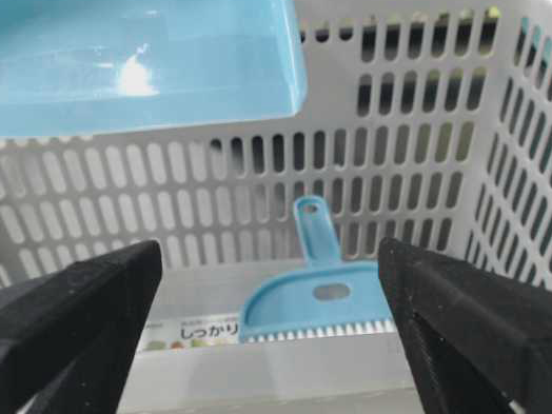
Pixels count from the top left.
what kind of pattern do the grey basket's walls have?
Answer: rows of rounded vertical slots
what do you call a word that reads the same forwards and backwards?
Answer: a palindrome
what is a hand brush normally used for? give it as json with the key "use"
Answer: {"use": "sweeping up dust and debris"}
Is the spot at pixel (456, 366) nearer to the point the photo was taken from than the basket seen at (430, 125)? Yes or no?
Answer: yes
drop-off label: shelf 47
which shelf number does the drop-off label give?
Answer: the label says shelf 47.
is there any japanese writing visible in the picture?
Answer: yes, there's some japanese text on the label near the bottom.
